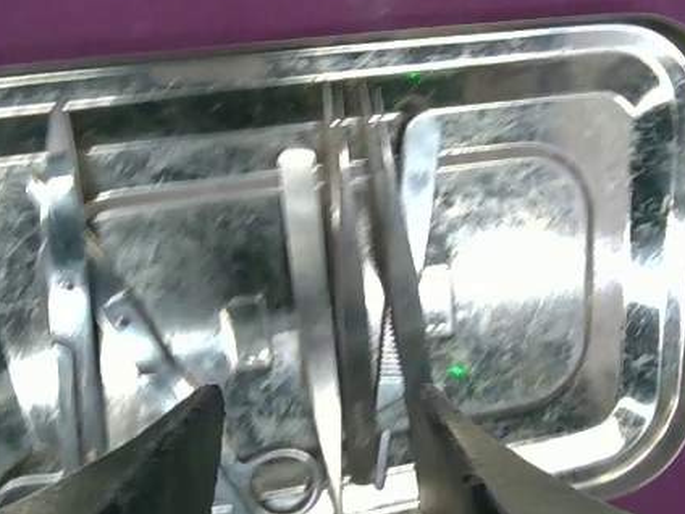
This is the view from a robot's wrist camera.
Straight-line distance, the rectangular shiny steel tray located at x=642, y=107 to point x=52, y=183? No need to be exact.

177 mm

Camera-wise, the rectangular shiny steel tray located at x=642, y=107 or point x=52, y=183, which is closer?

point x=52, y=183

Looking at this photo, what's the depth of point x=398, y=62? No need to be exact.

181 mm

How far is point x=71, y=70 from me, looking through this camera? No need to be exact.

166 mm

